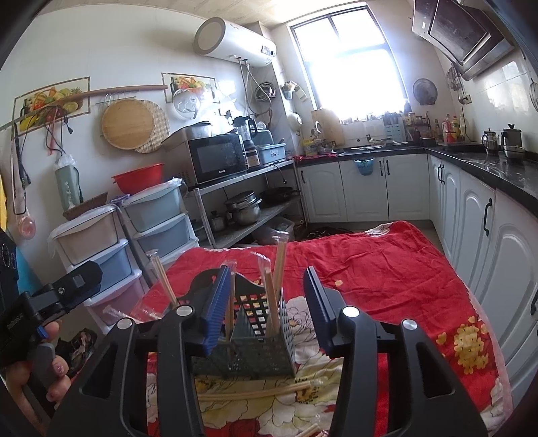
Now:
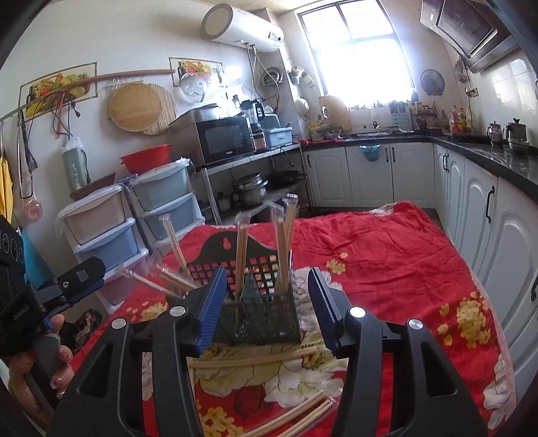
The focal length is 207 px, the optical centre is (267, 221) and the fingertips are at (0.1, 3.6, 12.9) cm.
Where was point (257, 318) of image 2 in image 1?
[249, 356]
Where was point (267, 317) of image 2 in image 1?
[259, 355]
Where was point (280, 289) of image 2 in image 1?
[271, 331]
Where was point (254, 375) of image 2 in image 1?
[248, 409]
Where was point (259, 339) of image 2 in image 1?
[252, 373]
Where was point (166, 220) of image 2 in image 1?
[152, 254]
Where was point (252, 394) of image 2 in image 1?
[247, 427]
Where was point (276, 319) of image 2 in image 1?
[269, 357]
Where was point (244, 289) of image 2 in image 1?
[235, 328]
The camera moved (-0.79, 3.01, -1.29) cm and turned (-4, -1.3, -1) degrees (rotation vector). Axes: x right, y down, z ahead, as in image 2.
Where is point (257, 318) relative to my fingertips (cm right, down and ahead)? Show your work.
In image 1: (249, 356)
Lens distortion: too large to triangulate
Estimated depth ≈ 24.3 cm
Right of the camera ≈ -1.2 cm
Down from the camera ≈ 12.4 cm
From the fingertips = (right, down, depth) − fingertips = (-1.2, 12.4, 24.3) − (0.1, 3.6, 12.9) = (-1.3, 8.8, 11.4) cm
Between the fingers? no
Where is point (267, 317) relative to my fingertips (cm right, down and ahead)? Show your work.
In image 1: (259, 355)
Lens distortion: too large to triangulate
Estimated depth ≈ 24.0 cm
Right of the camera ≈ 0.1 cm
Down from the camera ≈ 12.1 cm
From the fingertips = (right, down, depth) − fingertips = (0.1, 12.1, 24.0) − (0.1, 3.6, 12.9) = (0.0, 8.5, 11.1) cm
Between the fingers? no
